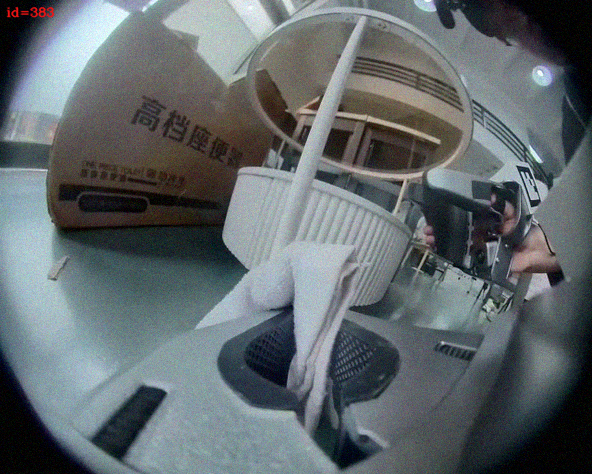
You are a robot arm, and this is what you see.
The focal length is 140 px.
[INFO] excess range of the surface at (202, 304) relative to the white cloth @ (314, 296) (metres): 0.089
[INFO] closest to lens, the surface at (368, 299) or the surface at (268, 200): surface at (268, 200)
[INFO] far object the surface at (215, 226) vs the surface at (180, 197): surface at (215, 226)
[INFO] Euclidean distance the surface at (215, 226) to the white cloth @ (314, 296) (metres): 0.550
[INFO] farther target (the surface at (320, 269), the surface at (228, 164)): surface at (228, 164)
